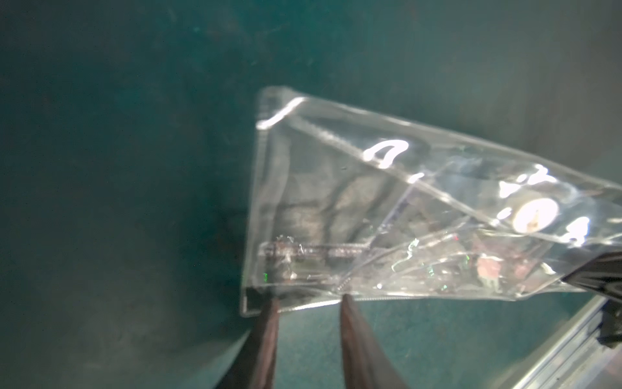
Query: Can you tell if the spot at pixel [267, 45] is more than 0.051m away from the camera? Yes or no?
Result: yes
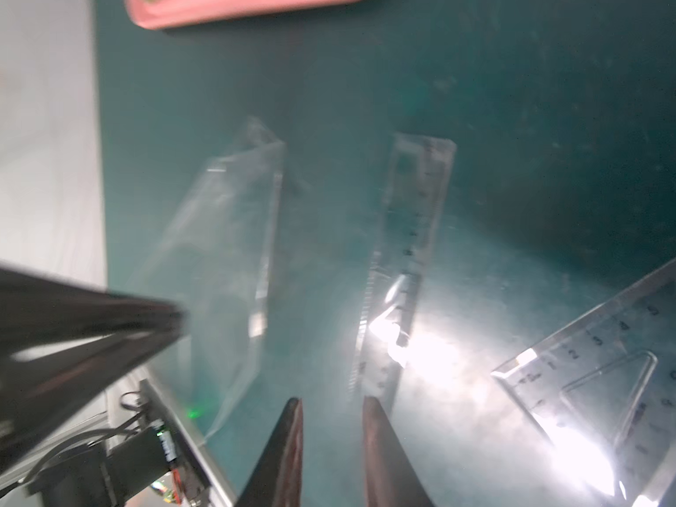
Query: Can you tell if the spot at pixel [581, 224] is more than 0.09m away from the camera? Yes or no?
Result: yes
